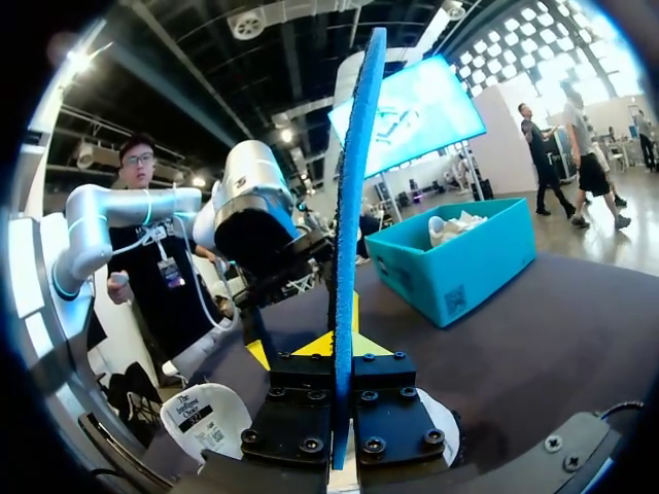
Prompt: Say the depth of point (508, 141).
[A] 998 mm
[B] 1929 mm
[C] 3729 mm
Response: C

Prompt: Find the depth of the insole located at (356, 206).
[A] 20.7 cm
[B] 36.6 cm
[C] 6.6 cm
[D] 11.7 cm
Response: C

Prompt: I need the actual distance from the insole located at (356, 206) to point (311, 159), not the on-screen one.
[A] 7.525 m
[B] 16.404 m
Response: A

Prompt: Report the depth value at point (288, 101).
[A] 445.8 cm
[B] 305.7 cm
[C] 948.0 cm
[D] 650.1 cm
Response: A

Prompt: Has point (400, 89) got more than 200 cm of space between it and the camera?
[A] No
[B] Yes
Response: A

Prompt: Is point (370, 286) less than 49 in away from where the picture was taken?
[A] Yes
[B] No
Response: A

